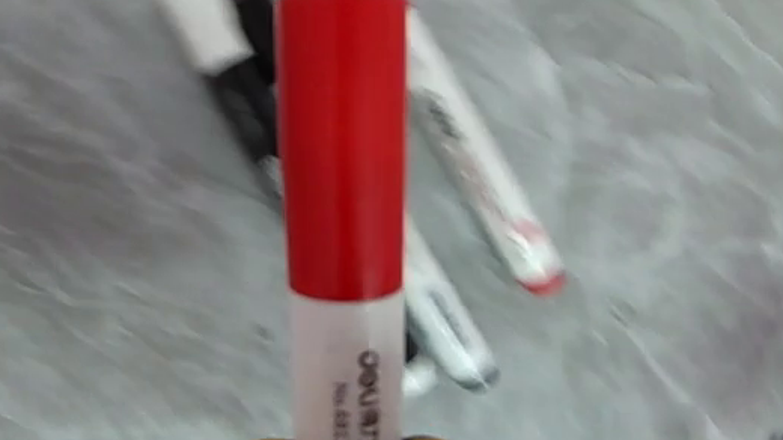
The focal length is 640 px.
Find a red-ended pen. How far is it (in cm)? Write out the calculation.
Pixel: (341, 36)
Edge pixels: (292, 290), (399, 290)
Size in pixels = 399 - 292 = 107 px
Physical size ≈ 1.3 cm
Distance from the camera = focal length * physical size / size in pixels = 640 * 1.3 / 107 = 7.8 cm
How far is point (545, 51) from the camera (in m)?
0.233
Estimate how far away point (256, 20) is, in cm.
18.1
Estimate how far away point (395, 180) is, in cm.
7.7
